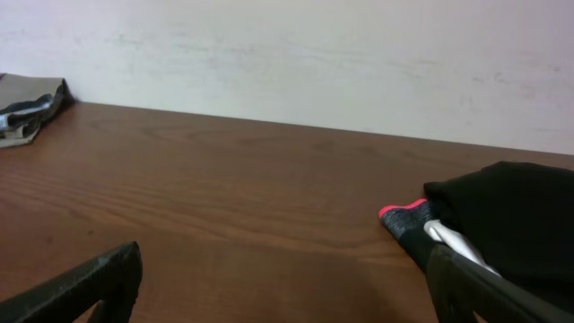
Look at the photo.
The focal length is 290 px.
Input: Should you shift left or right to be lined up with the cloth at (x=505, y=205)? Tell me briefly.
Output: Easy: right.
Input: 300 millimeters forward along the gripper axis — would that still leave it short of the cloth at (x=505, y=205)? True or false?
Output: false
